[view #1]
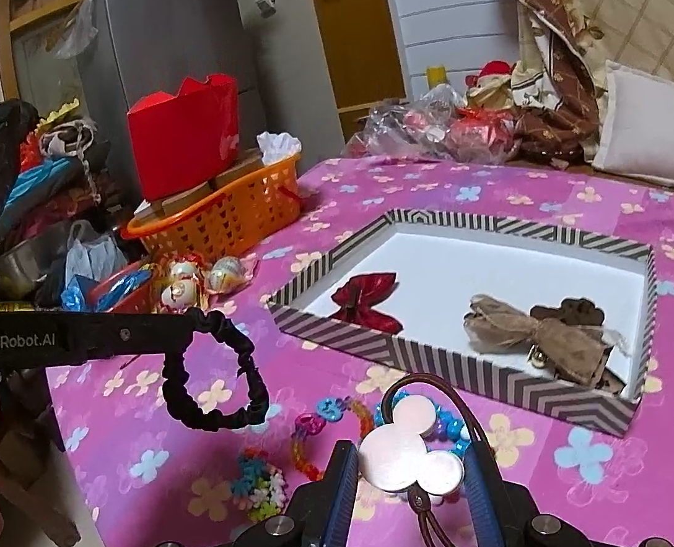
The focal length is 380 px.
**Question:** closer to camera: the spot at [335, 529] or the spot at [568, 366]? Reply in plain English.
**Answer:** Of the spot at [335, 529] and the spot at [568, 366], the lower depth value goes to the spot at [335, 529].

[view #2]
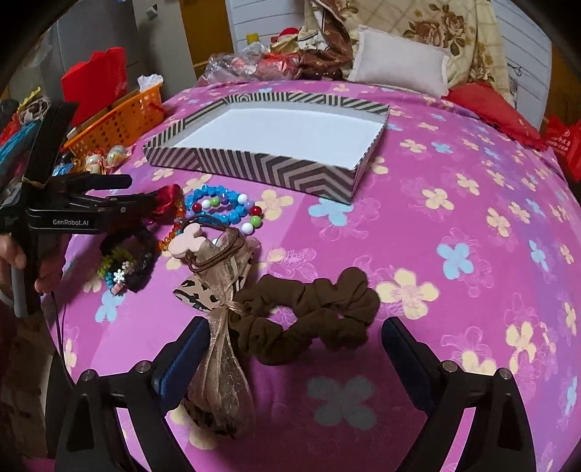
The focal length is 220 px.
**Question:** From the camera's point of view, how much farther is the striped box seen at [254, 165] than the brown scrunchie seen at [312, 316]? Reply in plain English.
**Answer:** Compared with the brown scrunchie seen at [312, 316], the striped box seen at [254, 165] is farther from the lens by 8.6 centimetres.

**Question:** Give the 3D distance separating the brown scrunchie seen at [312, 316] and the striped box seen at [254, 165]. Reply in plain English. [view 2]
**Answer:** Going straight from the brown scrunchie seen at [312, 316] to the striped box seen at [254, 165] covers 15.4 centimetres.

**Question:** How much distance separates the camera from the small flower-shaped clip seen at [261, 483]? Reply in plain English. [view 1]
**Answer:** Relative to the camera, the small flower-shaped clip seen at [261, 483] sits at a depth of 22.0 centimetres.

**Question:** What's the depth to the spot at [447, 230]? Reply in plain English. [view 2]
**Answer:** The camera's distance to the spot at [447, 230] comes out to 16.5 centimetres.

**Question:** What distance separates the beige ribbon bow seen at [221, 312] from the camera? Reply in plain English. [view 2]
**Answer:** The distance from the camera to the beige ribbon bow seen at [221, 312] is 10.9 centimetres.

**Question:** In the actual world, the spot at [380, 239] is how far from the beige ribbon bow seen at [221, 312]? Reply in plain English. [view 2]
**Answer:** In the real scene, the spot at [380, 239] and the beige ribbon bow seen at [221, 312] are separated by 12.6 centimetres, point to point.

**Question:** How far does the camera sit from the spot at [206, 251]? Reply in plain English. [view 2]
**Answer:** The spot at [206, 251] appears at a camera distance of 14.4 centimetres.

